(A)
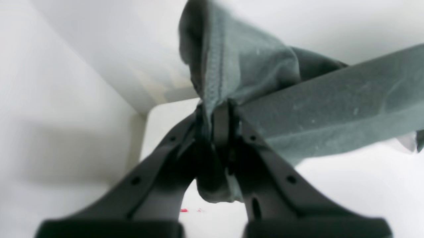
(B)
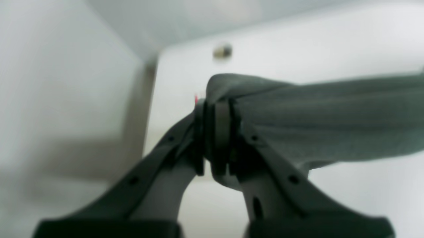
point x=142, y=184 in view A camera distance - 62 millimeters
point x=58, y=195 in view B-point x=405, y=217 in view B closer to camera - point x=405, y=217 in view B
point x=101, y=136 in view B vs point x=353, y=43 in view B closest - point x=353, y=43 in view B
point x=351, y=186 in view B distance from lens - 313 millimeters
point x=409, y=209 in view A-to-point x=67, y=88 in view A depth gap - 144 millimeters
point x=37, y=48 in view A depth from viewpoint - 447 millimeters
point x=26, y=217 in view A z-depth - 408 millimeters
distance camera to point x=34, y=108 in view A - 435 millimeters
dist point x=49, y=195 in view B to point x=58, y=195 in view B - 19 millimeters
